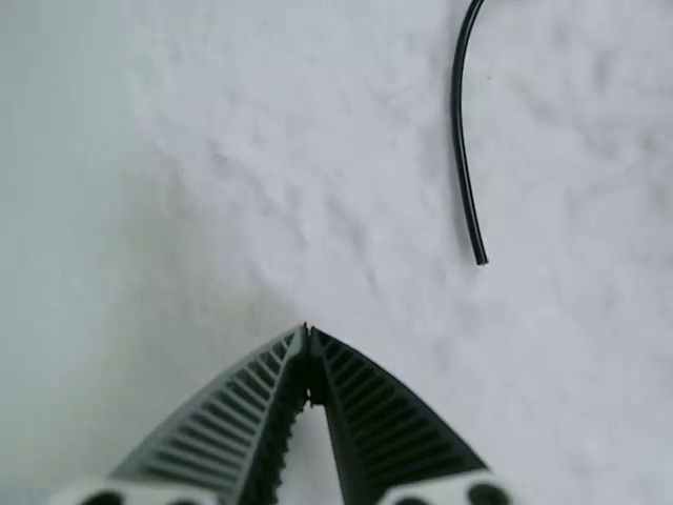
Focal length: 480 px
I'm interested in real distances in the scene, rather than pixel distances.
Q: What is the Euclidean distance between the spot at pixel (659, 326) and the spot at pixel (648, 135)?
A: ~4.9 cm
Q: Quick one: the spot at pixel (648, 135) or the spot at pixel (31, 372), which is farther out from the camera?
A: the spot at pixel (31, 372)
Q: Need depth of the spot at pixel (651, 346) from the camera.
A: ~12.2 cm
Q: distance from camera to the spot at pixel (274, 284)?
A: ~15.1 cm
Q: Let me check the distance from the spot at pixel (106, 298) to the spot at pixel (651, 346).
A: ~16.8 cm
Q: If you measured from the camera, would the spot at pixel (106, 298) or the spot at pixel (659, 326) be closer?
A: the spot at pixel (659, 326)
